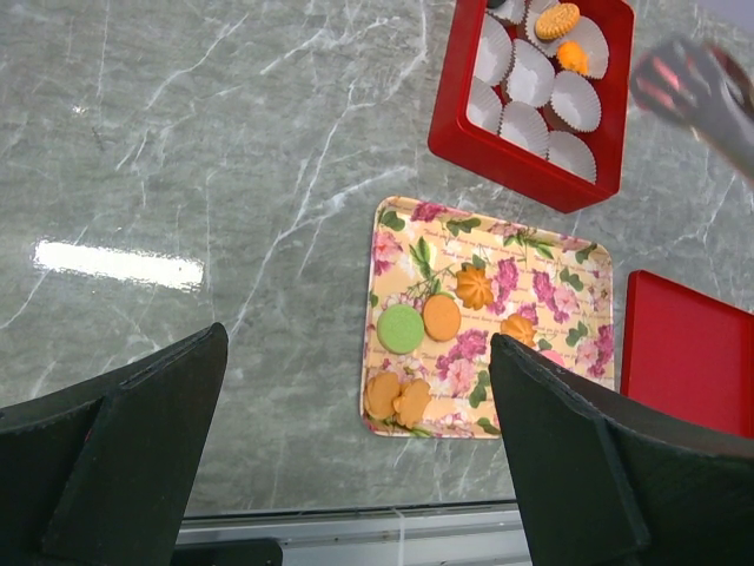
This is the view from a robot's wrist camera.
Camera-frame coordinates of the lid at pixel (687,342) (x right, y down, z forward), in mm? (398, 72, 581)
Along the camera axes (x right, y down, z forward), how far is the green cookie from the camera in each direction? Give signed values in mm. (21, 35, 414)
